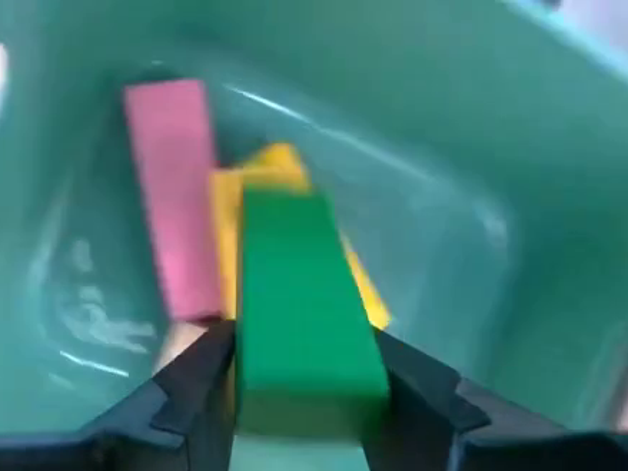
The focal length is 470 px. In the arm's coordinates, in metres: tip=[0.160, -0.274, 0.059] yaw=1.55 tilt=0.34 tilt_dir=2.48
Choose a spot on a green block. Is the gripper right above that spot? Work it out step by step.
Green block: at (311, 371)
Spot straight below the gripper: (297, 338)
Gap right in the image ~ -0.007 m (as if seen from straight overhead; perspective puts the point's pixel right of the landing spot)
Gap up in the image ~ 0.003 m
Image right, in the arm's axes = (cos(yaw), sin(yaw)) = (cos(1.55), sin(1.55)) = (0.021, 1.000)
Image up, in the arm's axes = (-sin(yaw), cos(yaw)) = (-1.000, 0.021)
Move = gap right * image right + gap up * image up = -0.007 * (0.021, 1.000) + 0.003 * (-1.000, 0.021) = (-0.003, -0.007) m
Goal = tip + move = (0.160, -0.274) + (-0.003, -0.007) = (0.157, -0.281) m
Length of the move = sqrt((-0.003)**2 + (-0.007)**2) = 0.008 m
Lined up (within 0.02 m)? 0.008 < 0.02, so yes
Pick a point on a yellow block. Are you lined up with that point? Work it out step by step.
Yellow block: at (273, 169)
Spot straight below the gripper: (297, 338)
Gap right in the image ~ 0.005 m (as if seen from straight overhead; perspective puts the point's pixel left of the landing spot)
Gap up in the image ~ 0.043 m
Image right, in the arm's axes = (cos(yaw), sin(yaw)) = (cos(1.55), sin(1.55)) = (0.021, 1.000)
Image up, in the arm's axes = (-sin(yaw), cos(yaw)) = (-1.000, 0.021)
Move = gap right * image right + gap up * image up = 0.005 * (0.021, 1.000) + 0.043 * (-1.000, 0.021) = (-0.043, 0.006) m
Goal = tip + move = (0.160, -0.274) + (-0.043, 0.006) = (0.117, -0.268) m
Length of the move = sqrt((-0.043)**2 + 0.006**2) = 0.043 m
Lined up (within 0.02 m)? 0.043 >= 0.02, so no
